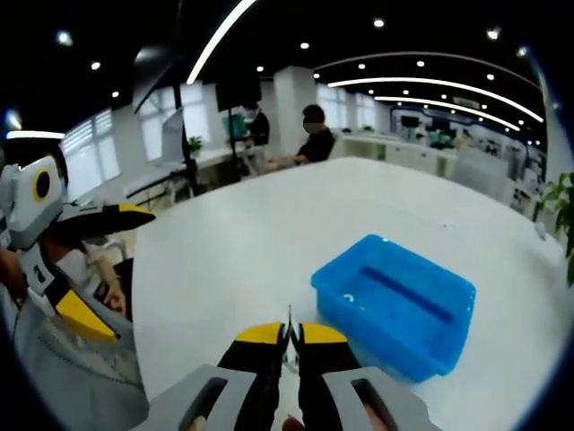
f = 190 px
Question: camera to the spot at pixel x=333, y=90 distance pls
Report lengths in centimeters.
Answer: I'd estimate 382.4 cm.

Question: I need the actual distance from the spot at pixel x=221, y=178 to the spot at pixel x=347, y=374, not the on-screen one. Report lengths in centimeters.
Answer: That's roughly 255.0 cm.

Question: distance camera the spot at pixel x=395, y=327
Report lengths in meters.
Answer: Depth: 0.175 m.

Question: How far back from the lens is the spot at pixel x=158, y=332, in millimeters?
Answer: Somewhere near 182 mm.

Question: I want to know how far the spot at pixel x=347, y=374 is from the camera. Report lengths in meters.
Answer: Depth: 0.050 m.

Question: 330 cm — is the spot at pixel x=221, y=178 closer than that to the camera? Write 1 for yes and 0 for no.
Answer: 1

